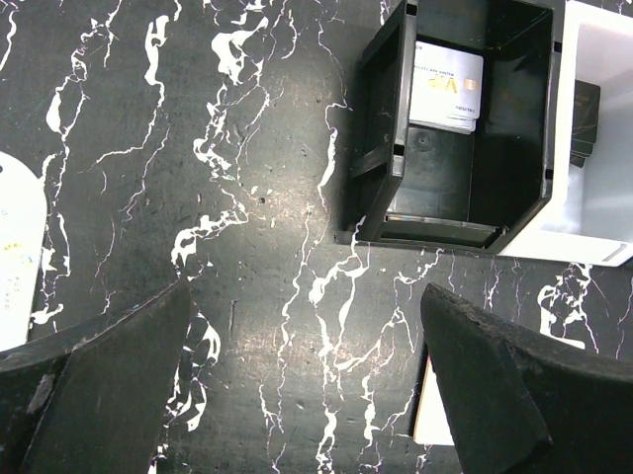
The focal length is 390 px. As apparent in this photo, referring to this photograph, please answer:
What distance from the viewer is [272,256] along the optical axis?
298 mm

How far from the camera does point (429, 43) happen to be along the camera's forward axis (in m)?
0.31

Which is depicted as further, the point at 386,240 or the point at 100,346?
the point at 386,240

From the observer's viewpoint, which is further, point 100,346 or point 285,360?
point 285,360

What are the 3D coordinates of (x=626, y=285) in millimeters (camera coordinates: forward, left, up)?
(374, -309, -45)

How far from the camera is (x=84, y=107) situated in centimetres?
26.9

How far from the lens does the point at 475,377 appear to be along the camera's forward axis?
100mm

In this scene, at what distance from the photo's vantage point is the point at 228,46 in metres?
0.29

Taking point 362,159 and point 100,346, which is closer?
point 100,346

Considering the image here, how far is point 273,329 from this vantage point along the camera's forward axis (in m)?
0.30

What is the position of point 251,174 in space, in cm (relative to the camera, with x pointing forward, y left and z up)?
(29.5, 4.4, 5.0)

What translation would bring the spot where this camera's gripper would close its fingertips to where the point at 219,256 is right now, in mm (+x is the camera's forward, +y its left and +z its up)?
(140, 65, 7)

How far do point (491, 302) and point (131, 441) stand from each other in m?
0.32

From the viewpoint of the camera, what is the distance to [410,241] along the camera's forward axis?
0.30 meters

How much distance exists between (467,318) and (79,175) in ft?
0.88

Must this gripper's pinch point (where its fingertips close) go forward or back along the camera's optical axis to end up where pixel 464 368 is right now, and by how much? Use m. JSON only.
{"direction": "back", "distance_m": 0.043}

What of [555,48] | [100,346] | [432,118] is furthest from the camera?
[432,118]

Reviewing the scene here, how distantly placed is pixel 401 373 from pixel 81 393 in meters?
0.28

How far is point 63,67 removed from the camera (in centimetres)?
26.7

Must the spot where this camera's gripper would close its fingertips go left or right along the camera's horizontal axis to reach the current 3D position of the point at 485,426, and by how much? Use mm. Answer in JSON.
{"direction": "right", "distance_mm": 45}

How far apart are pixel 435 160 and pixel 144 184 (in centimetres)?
23.2

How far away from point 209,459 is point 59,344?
0.25m

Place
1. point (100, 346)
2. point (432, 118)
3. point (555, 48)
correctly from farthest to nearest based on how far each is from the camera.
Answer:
point (432, 118) > point (555, 48) > point (100, 346)

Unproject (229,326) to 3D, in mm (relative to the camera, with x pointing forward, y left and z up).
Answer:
(290, 60, -65)

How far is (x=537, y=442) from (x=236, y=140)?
0.27 m

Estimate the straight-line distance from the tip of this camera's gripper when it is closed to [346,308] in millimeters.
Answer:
168

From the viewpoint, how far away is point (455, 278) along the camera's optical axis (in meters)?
0.33
